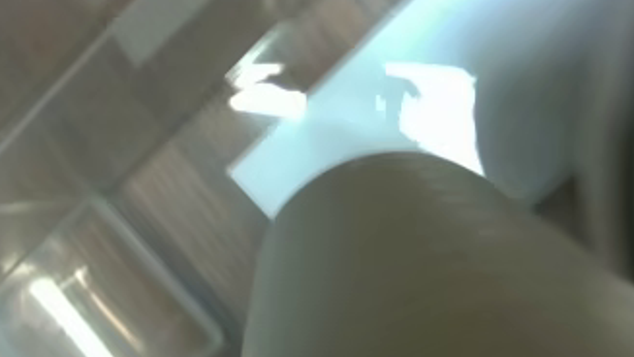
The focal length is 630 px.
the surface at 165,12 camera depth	21.4 cm
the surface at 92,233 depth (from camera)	22.3 cm
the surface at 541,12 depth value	20.8 cm
